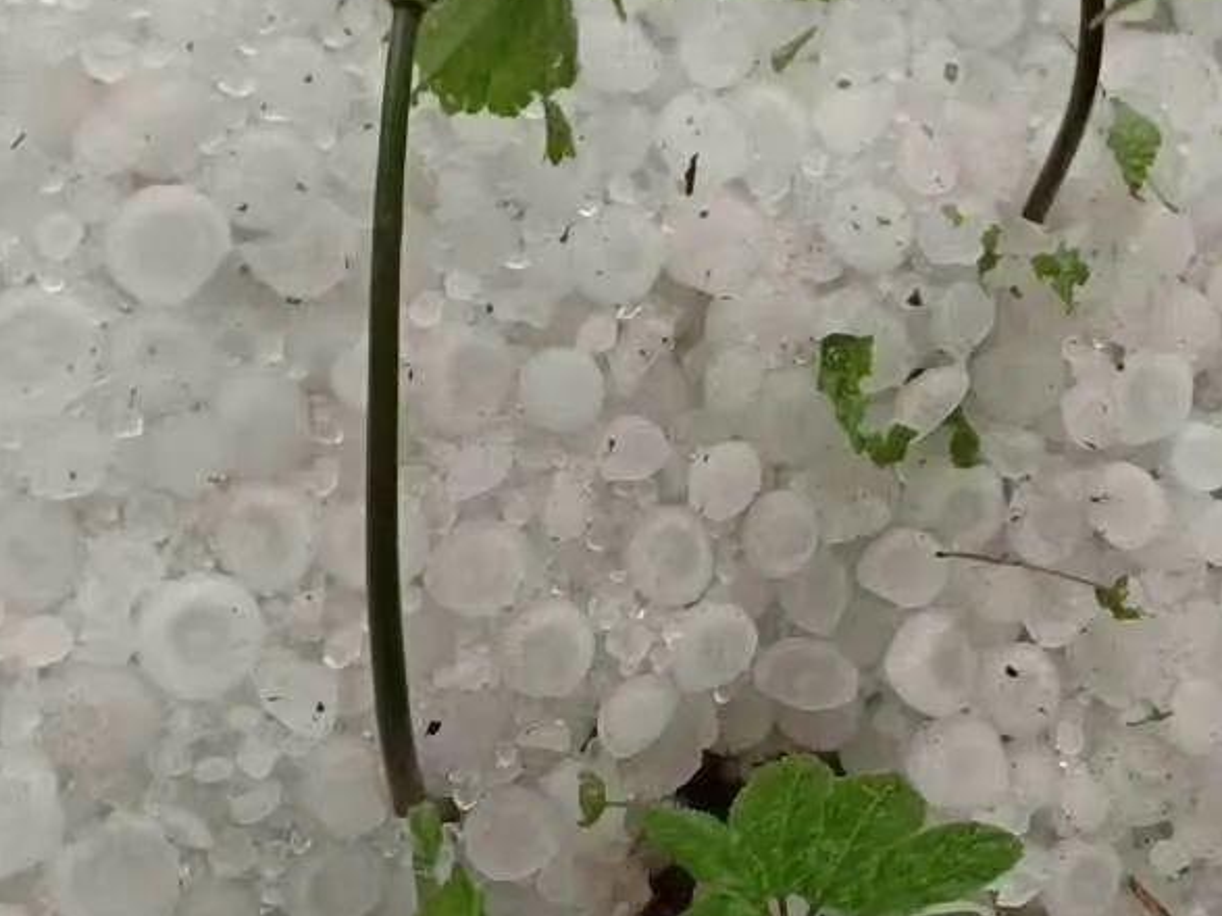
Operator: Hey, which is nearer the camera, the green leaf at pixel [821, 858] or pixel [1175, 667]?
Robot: the green leaf at pixel [821, 858]
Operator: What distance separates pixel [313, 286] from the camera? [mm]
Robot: 487 millimetres
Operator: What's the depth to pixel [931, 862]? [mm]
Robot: 430 millimetres
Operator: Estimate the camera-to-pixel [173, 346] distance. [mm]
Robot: 480 millimetres
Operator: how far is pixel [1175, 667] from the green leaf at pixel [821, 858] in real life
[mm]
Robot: 99 millimetres
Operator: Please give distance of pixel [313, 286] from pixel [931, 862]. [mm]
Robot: 145 millimetres
